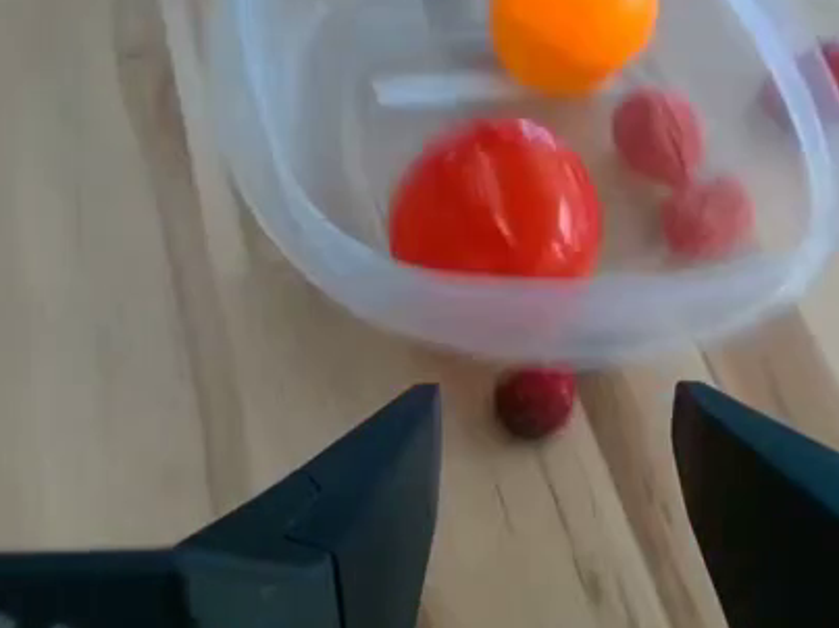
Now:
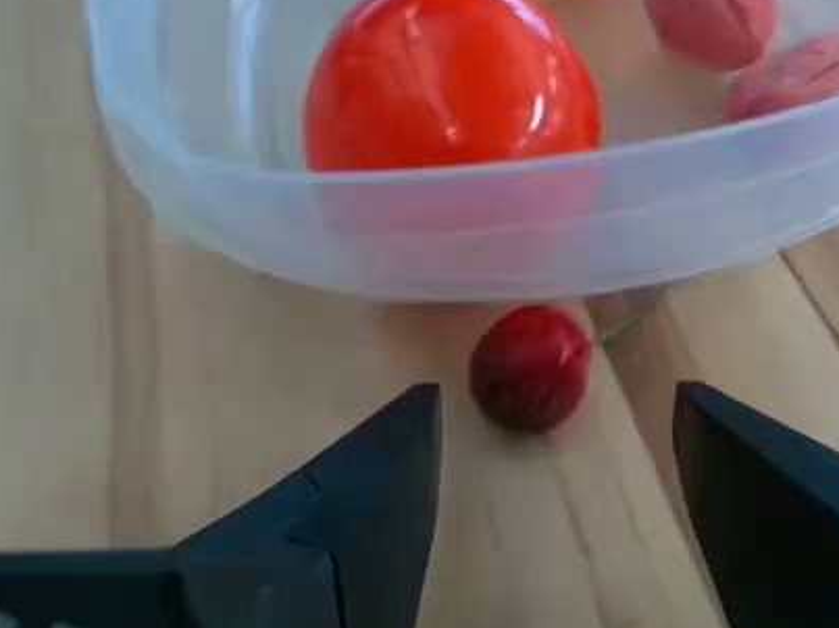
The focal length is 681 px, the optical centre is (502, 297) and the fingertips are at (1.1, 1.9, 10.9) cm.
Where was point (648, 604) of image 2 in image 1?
[604, 556]
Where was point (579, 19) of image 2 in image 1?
[558, 115]
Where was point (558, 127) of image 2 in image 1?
[580, 245]
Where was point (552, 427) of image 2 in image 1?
[542, 436]
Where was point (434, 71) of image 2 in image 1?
[502, 201]
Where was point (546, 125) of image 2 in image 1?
[573, 244]
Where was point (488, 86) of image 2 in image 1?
[539, 216]
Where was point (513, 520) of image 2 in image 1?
[515, 500]
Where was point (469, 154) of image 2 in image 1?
[527, 260]
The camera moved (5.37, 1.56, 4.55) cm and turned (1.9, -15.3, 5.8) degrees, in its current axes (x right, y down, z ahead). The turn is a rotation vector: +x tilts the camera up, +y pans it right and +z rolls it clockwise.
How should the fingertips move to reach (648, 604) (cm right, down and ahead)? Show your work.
Match in image 1: (604, 556)
Lens distortion: small
With the camera's turn undone = (604, 556) rotated by (-1.9, 15.3, -5.8) degrees = (836, 584)
Disparity in x = 836 - 648 = 188 px
Pixels from centre = 836 - 502 = 334 px
Depth = (focal length · move right - pixels from centre · move ahead) / disparity = (681 · 5.37 - 334 · 4.55) / 188 = (3656.97 - 1519.7) / 188 = 2137.27 / 188 = 11.4 cm
Right of the camera = (x - centre x) · depth / focal length = (648 - 502) · 11.4 / 681 = 2.4 cm
Down from the camera = (y - centre y) · depth / focal length = (604 - 297) · 11.4 / 681 = 5.1 cm
From the fingertips = (right, down, depth) - fingertips = (2.4, 5.1, 11.4) - (1.1, 1.9, 10.9) = (1.3, 3.2, 0.5) cm
Is that point where the fingertips would close? no
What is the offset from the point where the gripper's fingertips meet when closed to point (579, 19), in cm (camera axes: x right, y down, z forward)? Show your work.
Match in image 1: (558, 115)
Lens distortion: small
With the camera's turn undone = (558, 115) rotated by (-1.9, 15.3, -5.8) degrees = (729, 115)
Disparity in x = 729 - 579 = 150 px
Pixels from centre = 729 - 502 = 227 px
Depth = (focal length · move right - pixels from centre · move ahead) / disparity = (681 · 5.37 - 227 · 4.55) / 150 = (3656.97 - 1032.85) / 150 = 2624.12 / 150 = 17.5 cm
Right of the camera = (x - centre x) · depth / focal length = (579 - 502) · 17.5 / 681 = 2.0 cm
Down from the camera = (y - centre y) · depth / focal length = (19 - 297) · 17.5 / 681 = -7.1 cm
From the fingertips = (right, down, depth) - fingertips = (2.0, -7.1, 17.5) - (1.1, 1.9, 10.9) = (0.9, -9.0, 6.6) cm
Is that point where the fingertips would close? no
